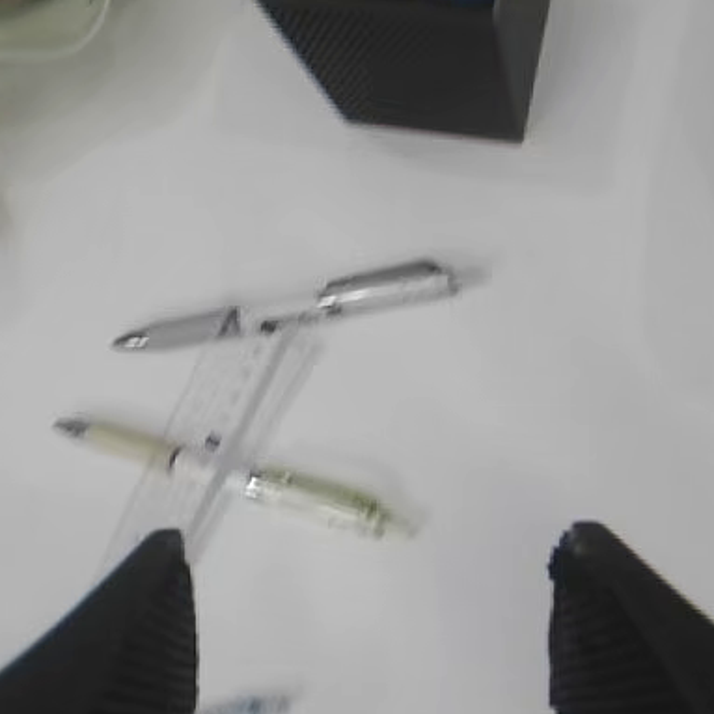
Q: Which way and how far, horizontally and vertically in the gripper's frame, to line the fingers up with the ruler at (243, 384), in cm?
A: left 4.5 / down 8.4
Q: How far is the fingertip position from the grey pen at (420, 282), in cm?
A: 23.1
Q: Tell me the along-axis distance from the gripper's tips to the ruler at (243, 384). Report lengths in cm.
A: 22.4
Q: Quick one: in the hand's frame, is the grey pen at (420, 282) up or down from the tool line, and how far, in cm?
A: down 4.2
